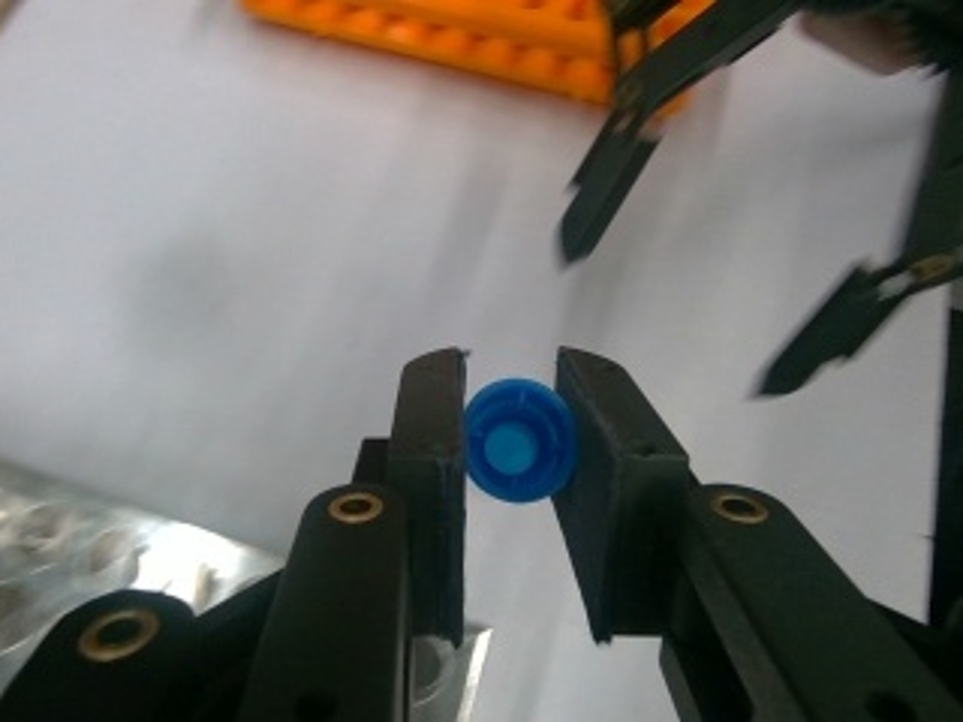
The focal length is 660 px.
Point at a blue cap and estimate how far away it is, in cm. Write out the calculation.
Location: (522, 428)
Edges: (522, 380), (522, 500)
Size in the image = 500 − 380 = 120 px
Actual size ≈ 1.7 cm
Distance = focal length × actual size / size in the image = 660 × 1.7 / 120 = 9.3 cm
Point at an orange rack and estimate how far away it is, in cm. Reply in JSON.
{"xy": [525, 40], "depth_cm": 30.5}
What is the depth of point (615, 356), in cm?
29.3
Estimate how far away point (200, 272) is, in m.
0.303
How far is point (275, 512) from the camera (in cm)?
26.8
